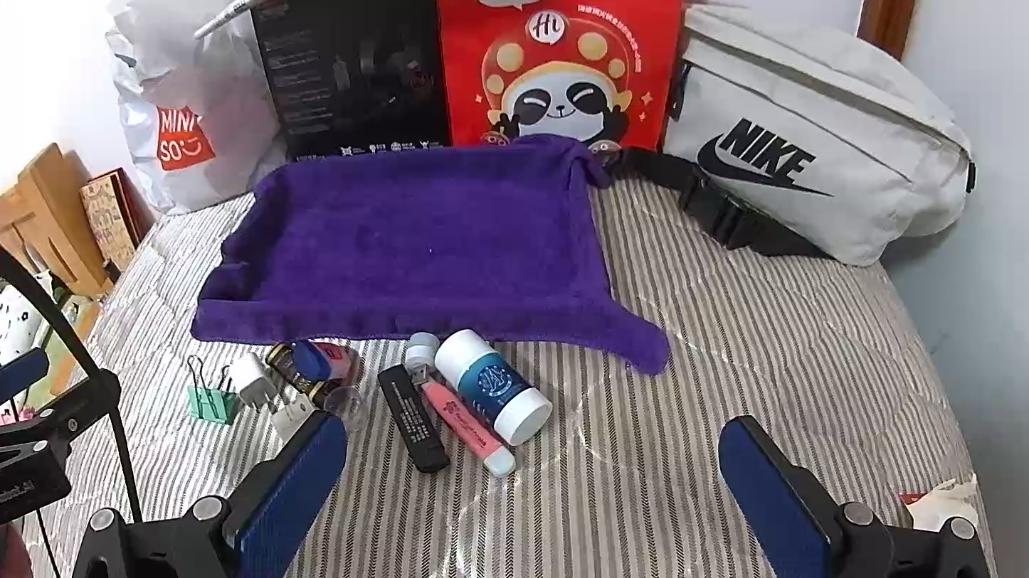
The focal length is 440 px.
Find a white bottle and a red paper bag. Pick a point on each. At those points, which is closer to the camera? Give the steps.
White bottle: pixel (479, 373), depth ≈ 25.7 cm
Red paper bag: pixel (558, 8), depth ≈ 34.4 cm
Depths: 25.7 < 34.4
Answer: white bottle
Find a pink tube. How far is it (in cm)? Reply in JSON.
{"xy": [482, 444], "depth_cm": 24.9}
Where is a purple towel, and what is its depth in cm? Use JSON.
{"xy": [443, 242], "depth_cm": 37.6}
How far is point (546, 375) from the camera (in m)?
0.29
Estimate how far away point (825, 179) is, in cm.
32.6
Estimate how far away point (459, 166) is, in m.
0.43
